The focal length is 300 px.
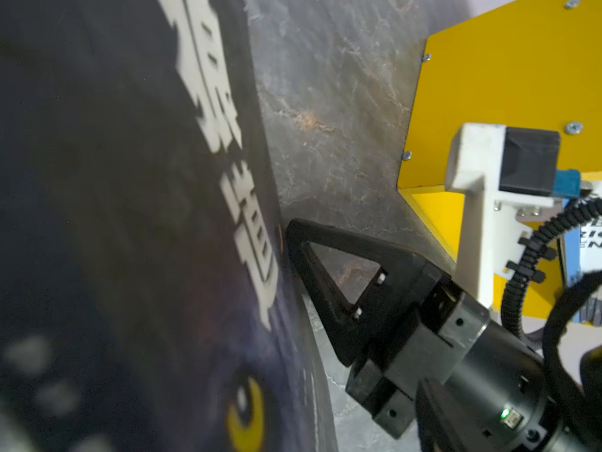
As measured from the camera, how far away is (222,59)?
15.8 cm

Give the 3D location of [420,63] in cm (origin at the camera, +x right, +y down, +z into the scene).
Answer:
(14.1, -17.8, 34.0)

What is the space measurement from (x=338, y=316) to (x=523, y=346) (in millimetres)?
94

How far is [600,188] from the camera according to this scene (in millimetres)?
204

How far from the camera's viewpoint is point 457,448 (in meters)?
0.063

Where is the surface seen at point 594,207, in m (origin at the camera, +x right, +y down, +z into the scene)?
(0.135, -0.008, 0.125)

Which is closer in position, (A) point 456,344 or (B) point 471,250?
(A) point 456,344

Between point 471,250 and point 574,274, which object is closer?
point 471,250

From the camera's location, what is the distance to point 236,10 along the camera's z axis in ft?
0.543

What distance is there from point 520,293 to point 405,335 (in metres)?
0.074

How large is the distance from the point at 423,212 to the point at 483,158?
0.635ft

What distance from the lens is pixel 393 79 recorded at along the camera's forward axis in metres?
0.292

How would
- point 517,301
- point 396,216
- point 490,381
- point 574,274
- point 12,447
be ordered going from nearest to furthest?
point 12,447
point 490,381
point 517,301
point 396,216
point 574,274

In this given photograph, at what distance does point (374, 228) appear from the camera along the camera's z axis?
26.7cm

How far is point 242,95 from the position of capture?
167mm

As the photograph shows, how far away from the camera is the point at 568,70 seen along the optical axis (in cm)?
22.7

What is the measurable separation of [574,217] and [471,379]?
0.284 ft

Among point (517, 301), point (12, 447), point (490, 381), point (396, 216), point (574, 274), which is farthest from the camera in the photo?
point (574, 274)

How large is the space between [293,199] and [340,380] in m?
0.139

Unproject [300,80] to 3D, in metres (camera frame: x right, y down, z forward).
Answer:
(0.000, -0.091, 0.200)

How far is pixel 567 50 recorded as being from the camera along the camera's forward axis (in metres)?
0.234

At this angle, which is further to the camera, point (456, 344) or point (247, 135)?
point (247, 135)

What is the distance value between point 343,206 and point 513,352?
0.458ft
